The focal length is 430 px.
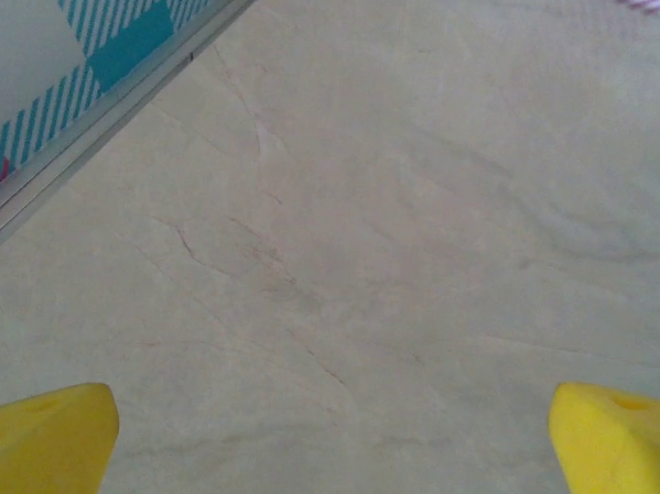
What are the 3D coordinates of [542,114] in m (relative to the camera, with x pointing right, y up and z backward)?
(0.150, 0.094, -0.304)

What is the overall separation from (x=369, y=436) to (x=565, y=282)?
0.469 ft

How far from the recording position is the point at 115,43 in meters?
0.323

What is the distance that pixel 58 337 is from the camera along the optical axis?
0.696ft

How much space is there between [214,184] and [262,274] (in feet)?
0.214

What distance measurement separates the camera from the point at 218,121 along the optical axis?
27.8 cm

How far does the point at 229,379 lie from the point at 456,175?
18.1 cm

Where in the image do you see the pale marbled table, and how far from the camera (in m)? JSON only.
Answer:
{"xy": [346, 232], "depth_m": 0.250}

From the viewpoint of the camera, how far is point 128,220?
242 millimetres

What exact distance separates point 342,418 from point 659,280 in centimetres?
20.5

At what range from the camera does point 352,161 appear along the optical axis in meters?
0.273

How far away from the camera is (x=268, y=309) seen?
0.227 metres

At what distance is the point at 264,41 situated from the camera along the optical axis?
0.313 m

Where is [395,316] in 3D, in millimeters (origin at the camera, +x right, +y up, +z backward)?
(35, -37, -231)

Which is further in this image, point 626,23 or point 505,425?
point 626,23

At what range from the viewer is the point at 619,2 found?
0.370 metres

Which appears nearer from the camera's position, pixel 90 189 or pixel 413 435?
pixel 413 435

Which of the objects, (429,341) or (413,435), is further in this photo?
(429,341)
